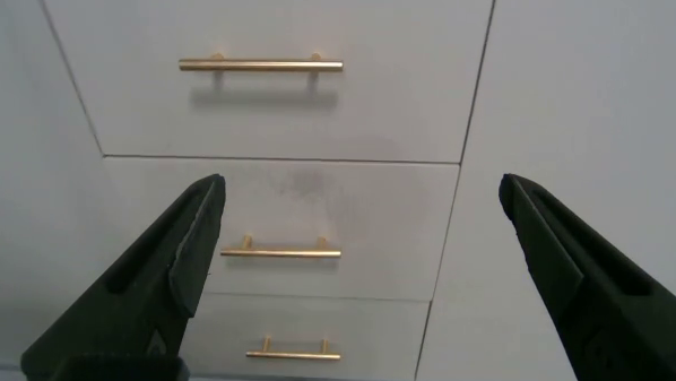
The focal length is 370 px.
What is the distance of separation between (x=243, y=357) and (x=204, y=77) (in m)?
0.510

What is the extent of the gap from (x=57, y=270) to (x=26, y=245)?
54 millimetres

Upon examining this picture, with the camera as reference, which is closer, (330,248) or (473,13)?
(473,13)

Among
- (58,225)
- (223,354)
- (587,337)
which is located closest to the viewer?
(587,337)

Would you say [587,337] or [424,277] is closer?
[587,337]

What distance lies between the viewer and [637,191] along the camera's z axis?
0.444m

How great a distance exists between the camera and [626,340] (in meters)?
0.072

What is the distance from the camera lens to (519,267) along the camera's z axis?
51.9 centimetres

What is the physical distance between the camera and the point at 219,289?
55.0cm

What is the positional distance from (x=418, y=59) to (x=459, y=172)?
0.145m

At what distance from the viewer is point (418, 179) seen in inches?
17.12

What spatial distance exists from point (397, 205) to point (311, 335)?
0.298 metres

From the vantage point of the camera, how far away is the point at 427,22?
0.337 m

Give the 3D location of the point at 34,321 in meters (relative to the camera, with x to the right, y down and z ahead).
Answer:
(-0.525, 0.227, 0.625)

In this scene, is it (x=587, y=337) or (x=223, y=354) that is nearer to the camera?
(x=587, y=337)

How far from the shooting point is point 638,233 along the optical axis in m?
0.483

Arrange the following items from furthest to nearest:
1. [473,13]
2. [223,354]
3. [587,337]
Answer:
[223,354], [473,13], [587,337]

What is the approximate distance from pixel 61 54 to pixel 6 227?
11.51 inches

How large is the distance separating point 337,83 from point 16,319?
69.2 centimetres

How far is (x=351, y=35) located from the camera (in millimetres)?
344

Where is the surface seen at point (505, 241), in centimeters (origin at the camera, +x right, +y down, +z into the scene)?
(22.5, 6.8, 49.1)

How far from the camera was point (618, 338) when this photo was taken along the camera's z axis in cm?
7.4

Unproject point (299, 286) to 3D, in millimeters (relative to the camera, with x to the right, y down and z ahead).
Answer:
(-58, 143, 543)
